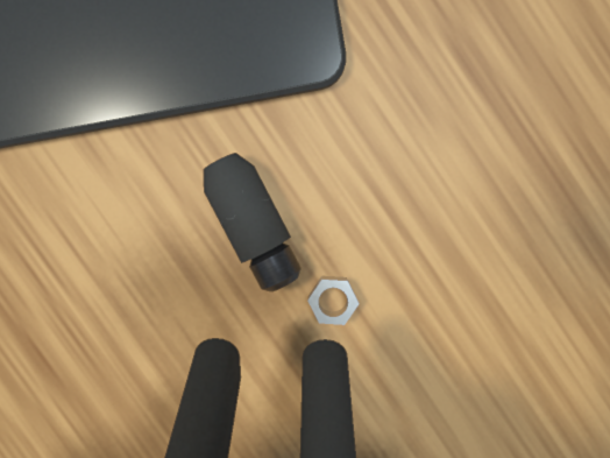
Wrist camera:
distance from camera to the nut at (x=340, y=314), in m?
Close to 0.201 m.
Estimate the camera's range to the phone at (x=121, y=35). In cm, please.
Its depth is about 19.3 cm.
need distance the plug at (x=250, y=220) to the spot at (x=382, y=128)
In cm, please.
I'd say 6.0 cm.
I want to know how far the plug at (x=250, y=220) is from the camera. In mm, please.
Maybe 185 mm.
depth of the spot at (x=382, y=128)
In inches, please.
Estimated at 7.9 in.
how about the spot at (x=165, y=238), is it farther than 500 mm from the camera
no
